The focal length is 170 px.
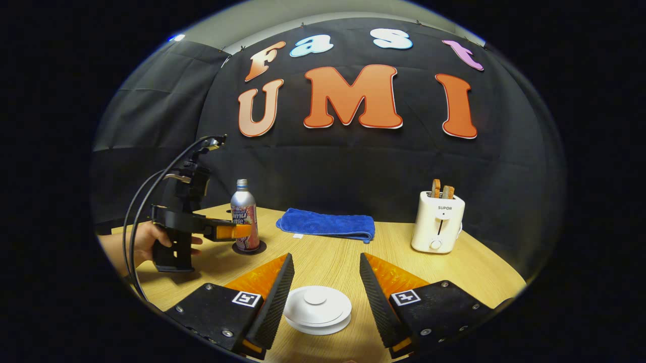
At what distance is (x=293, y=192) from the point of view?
666mm

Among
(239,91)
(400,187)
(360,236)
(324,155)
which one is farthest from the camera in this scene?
(239,91)

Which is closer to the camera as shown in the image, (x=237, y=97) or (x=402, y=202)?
(x=402, y=202)

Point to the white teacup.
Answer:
[317,308]

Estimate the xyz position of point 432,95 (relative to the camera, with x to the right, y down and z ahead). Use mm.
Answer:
(394, -370, 391)

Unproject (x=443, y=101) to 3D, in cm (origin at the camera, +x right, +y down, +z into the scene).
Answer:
(43.4, -34.8, 37.9)

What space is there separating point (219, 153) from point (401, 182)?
86.4 cm

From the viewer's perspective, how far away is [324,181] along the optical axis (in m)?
0.612

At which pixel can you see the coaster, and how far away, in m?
(261, 248), 0.386 m

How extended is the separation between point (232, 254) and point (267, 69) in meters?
0.933

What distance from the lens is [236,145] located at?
0.713 m

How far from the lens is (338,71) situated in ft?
1.616

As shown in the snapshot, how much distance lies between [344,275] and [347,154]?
0.437 metres

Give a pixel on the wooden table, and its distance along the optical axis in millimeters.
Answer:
[404, 252], 356 millimeters

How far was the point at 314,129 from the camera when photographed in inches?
22.69

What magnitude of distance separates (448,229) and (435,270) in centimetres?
11.6

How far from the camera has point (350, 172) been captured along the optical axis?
22.52 inches

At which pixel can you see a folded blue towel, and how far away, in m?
(327, 225), 0.531 m

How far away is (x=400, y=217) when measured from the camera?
555 millimetres

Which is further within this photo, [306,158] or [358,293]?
[306,158]

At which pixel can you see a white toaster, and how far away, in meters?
[438,222], 0.304 meters

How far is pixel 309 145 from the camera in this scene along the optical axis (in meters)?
0.597
